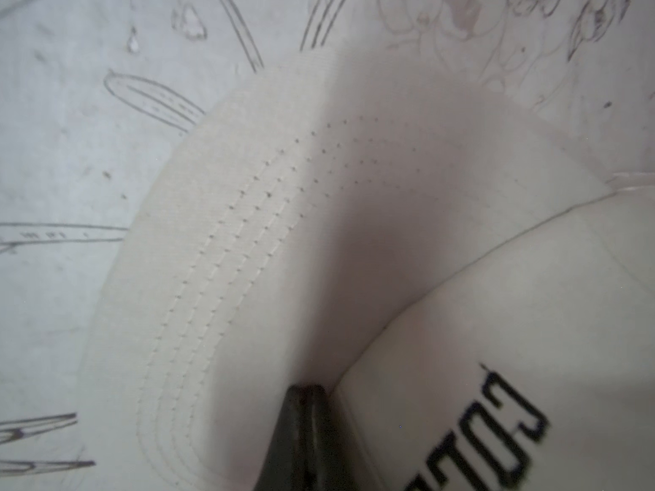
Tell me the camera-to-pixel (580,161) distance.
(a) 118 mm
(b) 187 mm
(a)
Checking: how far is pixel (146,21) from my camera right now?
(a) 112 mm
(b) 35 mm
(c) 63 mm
(c)
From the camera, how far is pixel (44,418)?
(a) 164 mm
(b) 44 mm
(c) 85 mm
(c)
